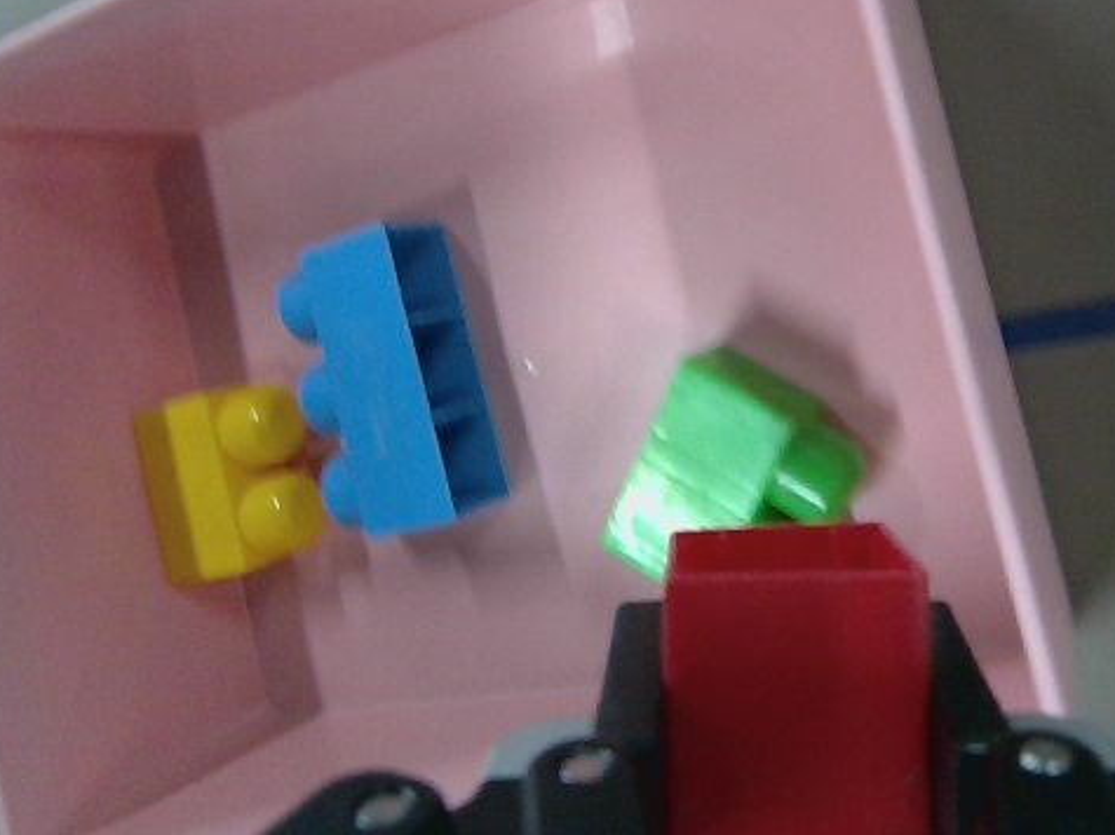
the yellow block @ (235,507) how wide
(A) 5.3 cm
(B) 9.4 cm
A
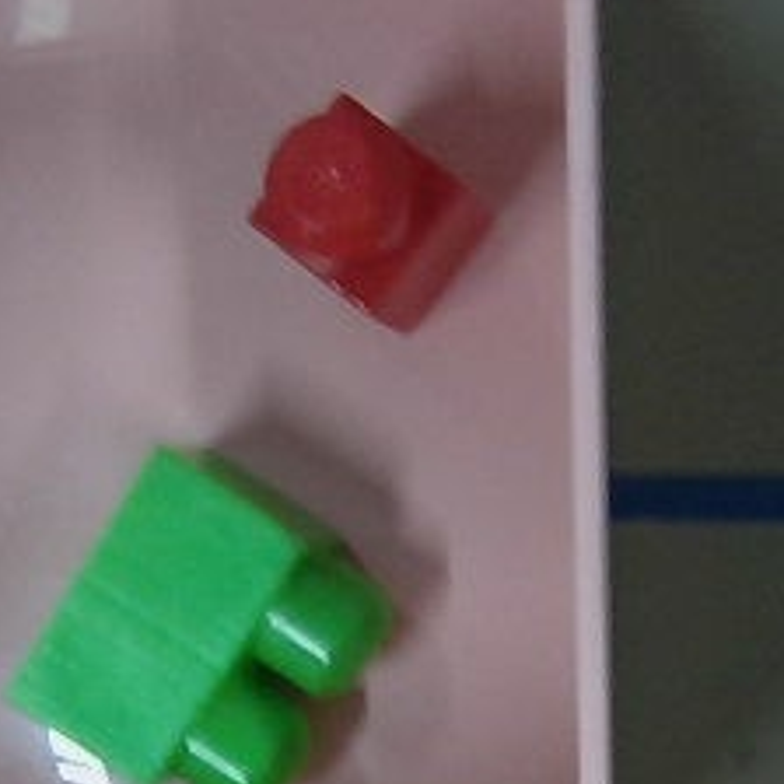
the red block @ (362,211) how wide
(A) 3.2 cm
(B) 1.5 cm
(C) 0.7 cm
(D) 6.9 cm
A
